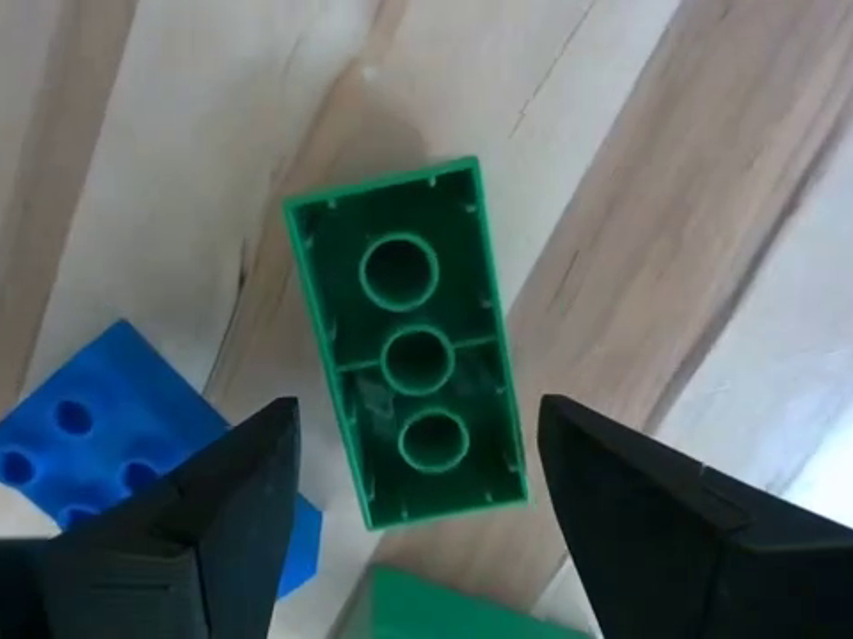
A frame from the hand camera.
**Question:** Name the object, the blue block near x=114, y=423 or the green studded plastic brick near x=390, y=240, that is farther from the gripper's fingertips.
**Answer:** The blue block.

**Question:** Taking the green block near x=406, y=609 as reference, does the blue block near x=114, y=423 lie to the right or left of it in the picture?
**Answer:** Left.

**Question:** To be placed on the green studded plastic brick near x=390, y=240, does the green block near x=406, y=609 have to go down or up in the frame?
**Answer:** Up.

